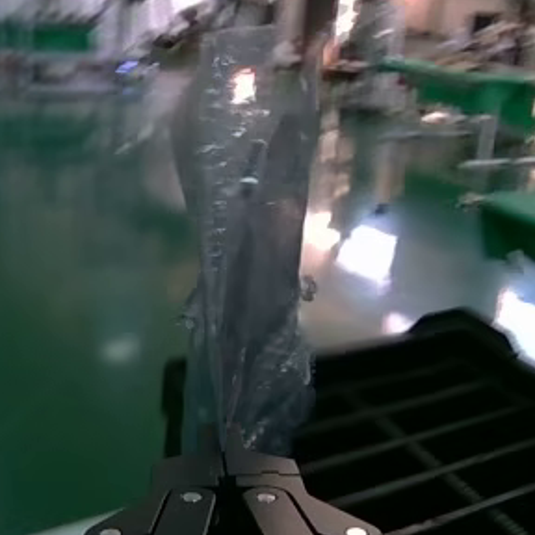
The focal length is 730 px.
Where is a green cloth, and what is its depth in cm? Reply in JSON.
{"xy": [508, 91], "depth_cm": 519.0}
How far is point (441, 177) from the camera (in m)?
4.876
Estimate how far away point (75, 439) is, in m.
1.968
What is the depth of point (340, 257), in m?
3.302
